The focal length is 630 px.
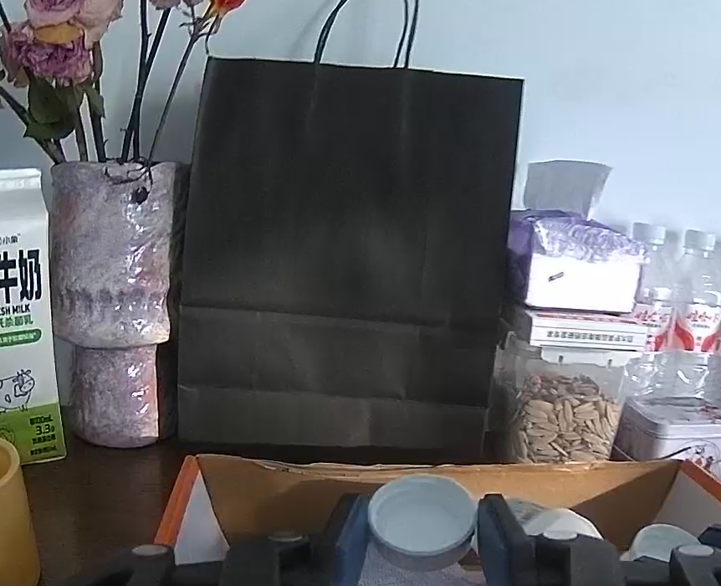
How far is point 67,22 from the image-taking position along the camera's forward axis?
0.358 meters

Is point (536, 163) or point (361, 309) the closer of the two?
point (361, 309)

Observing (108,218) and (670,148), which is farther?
(670,148)

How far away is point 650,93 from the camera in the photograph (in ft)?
1.841

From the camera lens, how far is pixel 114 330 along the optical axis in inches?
18.54

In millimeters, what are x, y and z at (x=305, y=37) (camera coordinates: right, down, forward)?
(-54, -238, 546)

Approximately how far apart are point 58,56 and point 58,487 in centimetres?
31.2

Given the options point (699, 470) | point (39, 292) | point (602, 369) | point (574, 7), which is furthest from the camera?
point (574, 7)

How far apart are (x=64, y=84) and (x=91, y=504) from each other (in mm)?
303

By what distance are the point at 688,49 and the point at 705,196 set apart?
0.158 metres

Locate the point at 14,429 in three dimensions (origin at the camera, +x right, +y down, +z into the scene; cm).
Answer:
(-28.0, 10.1, 43.8)

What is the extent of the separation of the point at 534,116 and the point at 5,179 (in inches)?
18.53

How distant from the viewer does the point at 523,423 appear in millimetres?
492

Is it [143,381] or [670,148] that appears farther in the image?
[670,148]

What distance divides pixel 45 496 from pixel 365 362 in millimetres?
273

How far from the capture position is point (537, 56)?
555 millimetres

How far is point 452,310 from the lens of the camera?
48.2 cm

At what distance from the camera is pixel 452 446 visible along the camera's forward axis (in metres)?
0.494

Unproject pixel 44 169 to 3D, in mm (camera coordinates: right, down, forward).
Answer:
(-311, -126, 551)

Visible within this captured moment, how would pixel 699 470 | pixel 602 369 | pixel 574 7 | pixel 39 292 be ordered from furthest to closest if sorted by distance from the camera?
pixel 574 7, pixel 602 369, pixel 39 292, pixel 699 470

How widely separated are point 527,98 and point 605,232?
7.04 inches

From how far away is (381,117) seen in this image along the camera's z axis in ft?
1.549

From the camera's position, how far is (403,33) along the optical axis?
522mm
